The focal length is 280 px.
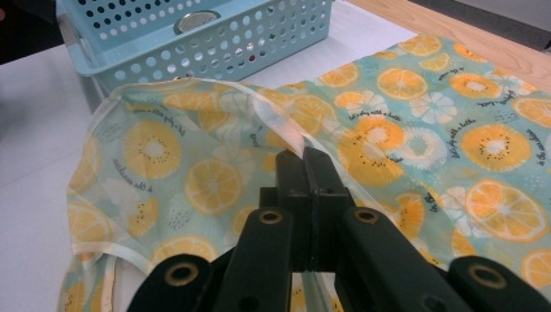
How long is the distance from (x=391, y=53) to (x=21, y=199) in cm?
41.4

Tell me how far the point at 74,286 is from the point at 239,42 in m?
0.259

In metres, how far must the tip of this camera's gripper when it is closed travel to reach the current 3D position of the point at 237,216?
0.113

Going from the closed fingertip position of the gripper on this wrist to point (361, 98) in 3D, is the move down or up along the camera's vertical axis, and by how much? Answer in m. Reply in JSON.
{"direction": "up", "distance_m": 0.066}

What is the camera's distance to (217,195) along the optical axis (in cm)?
21.2

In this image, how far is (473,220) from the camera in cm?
20.6

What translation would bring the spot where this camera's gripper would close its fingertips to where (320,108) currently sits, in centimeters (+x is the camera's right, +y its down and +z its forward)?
(3.7, -5.4, 17.3)

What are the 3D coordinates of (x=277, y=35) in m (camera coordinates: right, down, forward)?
(0.003, -0.138, 0.324)

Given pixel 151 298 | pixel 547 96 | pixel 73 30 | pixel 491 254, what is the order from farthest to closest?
pixel 73 30, pixel 547 96, pixel 491 254, pixel 151 298

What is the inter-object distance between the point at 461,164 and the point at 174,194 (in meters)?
0.234

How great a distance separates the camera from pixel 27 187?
0.900 feet

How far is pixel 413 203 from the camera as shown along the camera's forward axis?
0.206 m

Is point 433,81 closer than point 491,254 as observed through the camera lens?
No

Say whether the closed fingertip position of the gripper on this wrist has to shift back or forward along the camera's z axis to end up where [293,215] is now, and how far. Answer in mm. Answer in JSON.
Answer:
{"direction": "back", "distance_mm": 30}

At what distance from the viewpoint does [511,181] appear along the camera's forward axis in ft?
0.717

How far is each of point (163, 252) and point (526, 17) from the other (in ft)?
5.716

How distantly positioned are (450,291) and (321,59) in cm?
33.3

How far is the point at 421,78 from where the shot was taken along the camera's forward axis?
30.0 cm

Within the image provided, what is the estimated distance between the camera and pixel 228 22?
27.7 centimetres

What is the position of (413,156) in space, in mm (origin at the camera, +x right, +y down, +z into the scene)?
(121, 1, 245)

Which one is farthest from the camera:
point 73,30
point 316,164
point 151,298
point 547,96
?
point 73,30

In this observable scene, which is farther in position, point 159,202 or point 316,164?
point 159,202

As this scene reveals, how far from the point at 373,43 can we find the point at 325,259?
34.4 centimetres

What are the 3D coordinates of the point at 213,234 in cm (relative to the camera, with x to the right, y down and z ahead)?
(-4.6, 6.0, 21.3)

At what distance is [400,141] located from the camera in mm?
256

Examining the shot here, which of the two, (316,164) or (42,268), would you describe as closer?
(316,164)

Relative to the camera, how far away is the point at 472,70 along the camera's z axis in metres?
0.299
